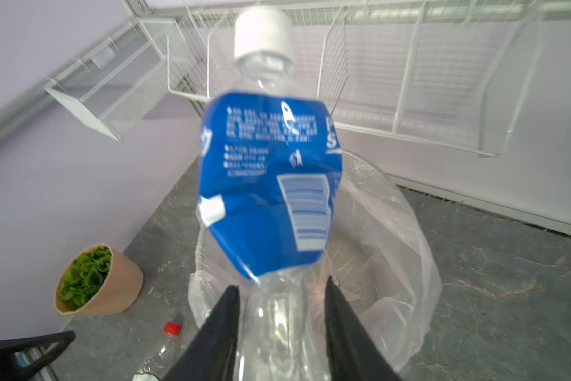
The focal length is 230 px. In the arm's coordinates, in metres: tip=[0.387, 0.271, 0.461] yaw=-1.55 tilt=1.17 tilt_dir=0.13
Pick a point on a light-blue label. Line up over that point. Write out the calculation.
Light-blue label: pixel (278, 235)
Where the gripper would land: (279, 298)
Gap right in the image ~ 0.004 m
Gap up in the image ~ 0.018 m
Image right, in the arm's axes = (cos(yaw), sin(yaw)) = (cos(-1.55), sin(-1.55)) = (0.021, -1.000)
Image up, in the arm's axes = (-sin(yaw), cos(yaw)) = (1.000, 0.021)
Move = gap right * image right + gap up * image up = 0.004 * (0.021, -1.000) + 0.018 * (1.000, 0.021) = (0.018, -0.004) m
New position = tip + move = (0.387, 0.271) + (0.018, -0.004) = (0.405, 0.267) m
Distance to move = sqrt(0.018**2 + (-0.004)**2) = 0.018 m
Lined up before moving (within 0.02 m)? 0.018 < 0.02, so yes
